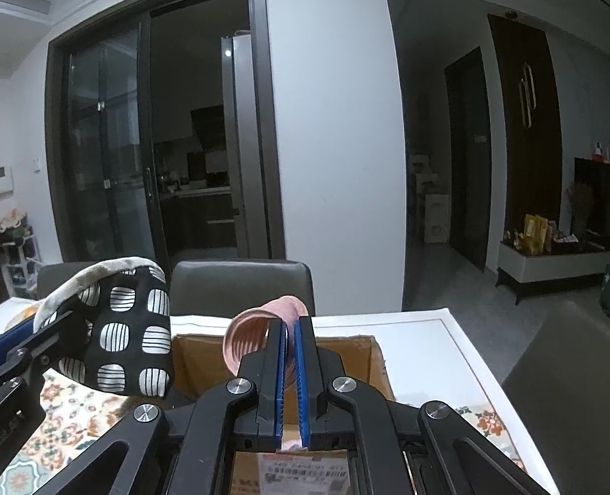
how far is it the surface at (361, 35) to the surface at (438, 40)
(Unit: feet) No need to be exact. 7ft
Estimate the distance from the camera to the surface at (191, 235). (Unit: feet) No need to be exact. 11ft
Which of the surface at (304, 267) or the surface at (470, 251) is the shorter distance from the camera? The surface at (304, 267)
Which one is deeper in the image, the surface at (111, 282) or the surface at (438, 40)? The surface at (438, 40)
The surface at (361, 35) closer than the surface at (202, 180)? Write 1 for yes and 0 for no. 1
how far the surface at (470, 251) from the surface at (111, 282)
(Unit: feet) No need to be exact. 11ft
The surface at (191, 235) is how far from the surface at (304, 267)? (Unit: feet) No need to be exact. 10ft
